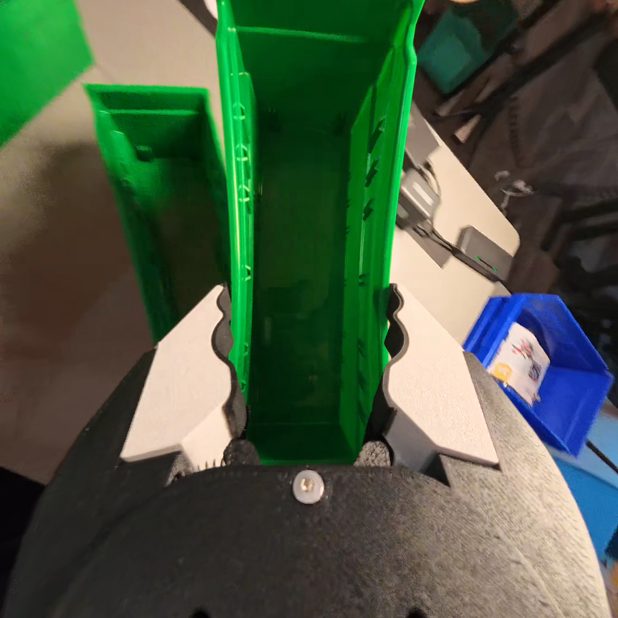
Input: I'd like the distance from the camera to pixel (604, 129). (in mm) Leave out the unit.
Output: 2026
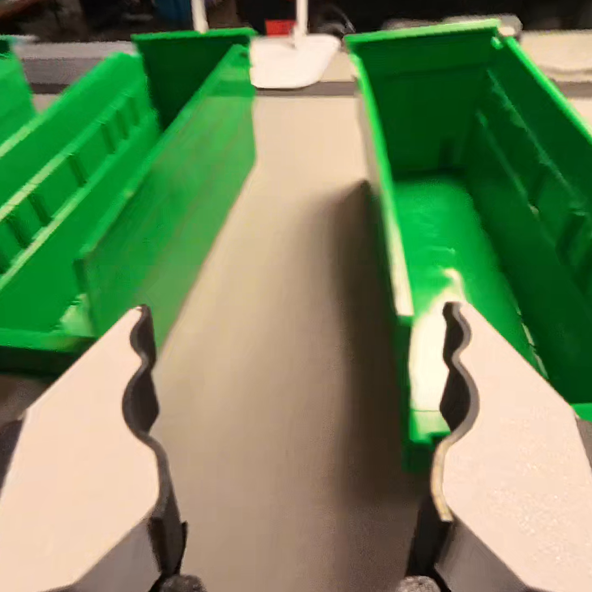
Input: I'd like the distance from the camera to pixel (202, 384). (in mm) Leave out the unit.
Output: 263
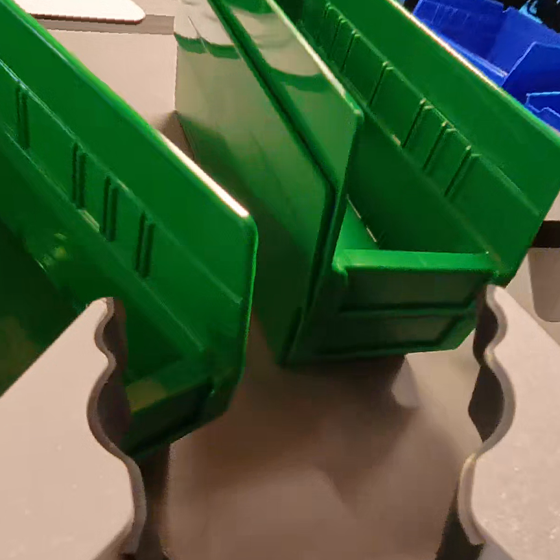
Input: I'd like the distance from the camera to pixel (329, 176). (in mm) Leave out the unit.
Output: 190
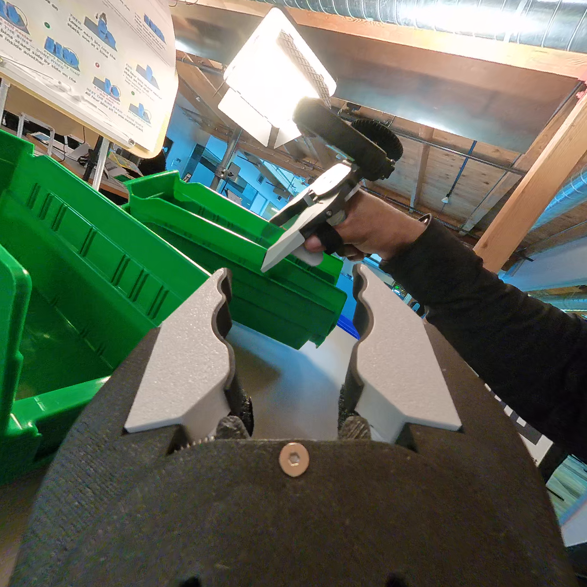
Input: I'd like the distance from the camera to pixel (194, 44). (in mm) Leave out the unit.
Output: 3168
